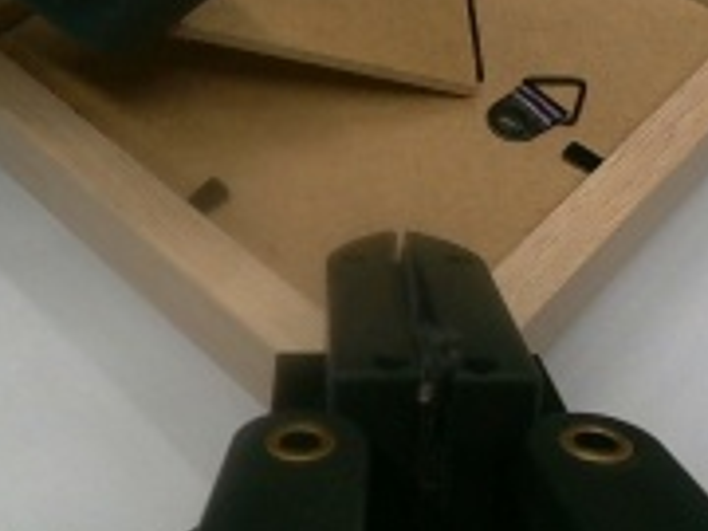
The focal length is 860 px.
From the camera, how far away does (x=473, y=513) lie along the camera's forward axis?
0.254ft

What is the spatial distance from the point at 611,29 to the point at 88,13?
0.09 metres

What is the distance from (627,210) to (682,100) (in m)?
0.03

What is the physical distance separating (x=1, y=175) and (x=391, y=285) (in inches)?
4.41

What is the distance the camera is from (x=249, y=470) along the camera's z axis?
67 millimetres

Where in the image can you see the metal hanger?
(536, 108)

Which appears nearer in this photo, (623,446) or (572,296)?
(623,446)

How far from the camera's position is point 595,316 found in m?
0.15

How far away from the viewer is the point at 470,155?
0.14 metres

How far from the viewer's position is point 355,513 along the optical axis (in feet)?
0.20

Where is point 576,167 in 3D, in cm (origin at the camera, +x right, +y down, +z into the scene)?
(3.5, -1.6, 13.9)

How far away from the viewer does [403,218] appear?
0.13 m

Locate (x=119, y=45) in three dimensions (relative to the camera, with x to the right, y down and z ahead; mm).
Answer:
(-34, -32, 123)

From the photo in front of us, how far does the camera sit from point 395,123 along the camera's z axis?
14.4cm

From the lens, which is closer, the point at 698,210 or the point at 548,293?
the point at 548,293

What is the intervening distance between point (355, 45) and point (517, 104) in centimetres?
2.9

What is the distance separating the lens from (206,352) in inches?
5.50

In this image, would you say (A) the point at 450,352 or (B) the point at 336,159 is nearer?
(A) the point at 450,352
